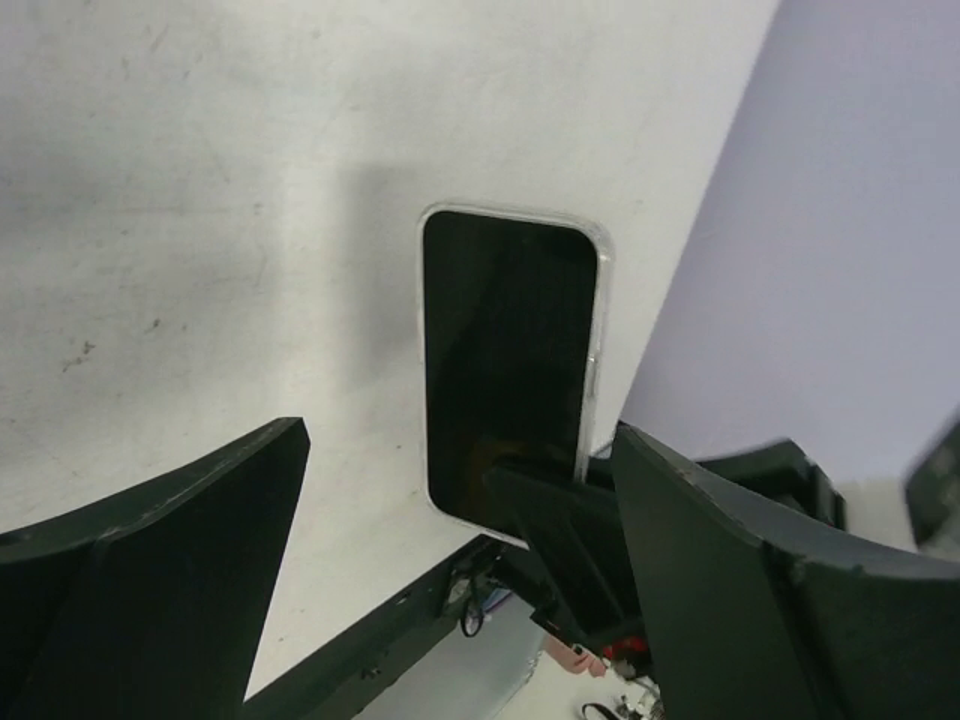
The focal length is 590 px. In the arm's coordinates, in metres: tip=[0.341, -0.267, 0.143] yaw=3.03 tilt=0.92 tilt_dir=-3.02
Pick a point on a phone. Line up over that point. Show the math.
Phone: at (512, 278)
Spot straight below the gripper: (182, 268)
Gap right in the picture ≈ 0.075 m
Gap up in the picture ≈ -0.004 m
Picture right, in the arm's axes = (cos(yaw), sin(yaw)) = (cos(3.03), sin(3.03)) = (-0.994, 0.111)
Picture up, in the arm's axes = (-sin(yaw), cos(yaw)) = (-0.111, -0.994)
Move = gap right * picture right + gap up * picture up = 0.075 * (-0.994, 0.111) + (-0.004) * (-0.111, -0.994) = (-0.074, 0.012) m
Goal = tip + move = (0.341, -0.267) + (-0.074, 0.012) = (0.267, -0.255) m
Length of the move = sqrt((-0.074)^2 + 0.012^2) = 0.075 m
Lined up before the move (within 0.02 m)? 0.075 >= 0.02, so no
